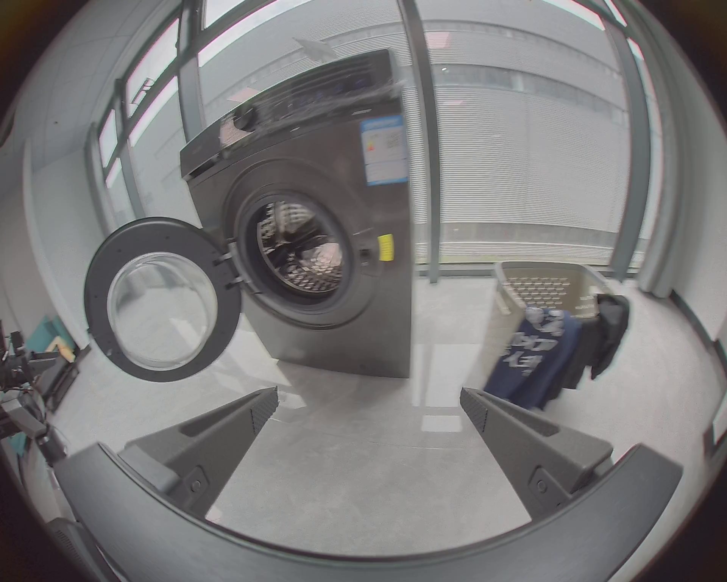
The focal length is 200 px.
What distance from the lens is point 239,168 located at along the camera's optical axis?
13.52 inches

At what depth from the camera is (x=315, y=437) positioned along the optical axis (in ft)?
1.677

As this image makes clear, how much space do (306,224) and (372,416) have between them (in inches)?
27.90

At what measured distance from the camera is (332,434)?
0.517 meters

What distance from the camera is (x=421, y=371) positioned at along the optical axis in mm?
659

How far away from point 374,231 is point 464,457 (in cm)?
61.7

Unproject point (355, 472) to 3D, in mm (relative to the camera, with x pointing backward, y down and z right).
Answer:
(-414, 490, -24)

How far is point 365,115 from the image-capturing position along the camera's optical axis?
25.2 cm

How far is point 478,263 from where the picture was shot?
3.714 feet

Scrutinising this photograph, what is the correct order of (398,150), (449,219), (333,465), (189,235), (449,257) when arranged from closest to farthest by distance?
(398,150) → (189,235) → (333,465) → (449,219) → (449,257)

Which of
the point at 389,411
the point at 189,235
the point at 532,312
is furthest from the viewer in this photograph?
the point at 389,411

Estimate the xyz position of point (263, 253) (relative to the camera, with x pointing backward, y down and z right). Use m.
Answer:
(-0.561, -0.115, -0.308)

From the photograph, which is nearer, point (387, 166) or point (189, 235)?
point (387, 166)

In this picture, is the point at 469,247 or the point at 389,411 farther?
the point at 469,247

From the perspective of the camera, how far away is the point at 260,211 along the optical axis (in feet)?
1.394

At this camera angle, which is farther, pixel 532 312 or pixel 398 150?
pixel 532 312

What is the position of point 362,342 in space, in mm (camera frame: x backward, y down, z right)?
(-563, 150, -3)

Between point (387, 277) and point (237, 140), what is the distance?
0.438m

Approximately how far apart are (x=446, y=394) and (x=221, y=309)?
74.2 cm

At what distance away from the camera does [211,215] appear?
1.435 feet

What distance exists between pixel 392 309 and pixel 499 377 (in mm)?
327

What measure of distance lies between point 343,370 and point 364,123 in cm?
70.6

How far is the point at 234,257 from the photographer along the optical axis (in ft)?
1.647
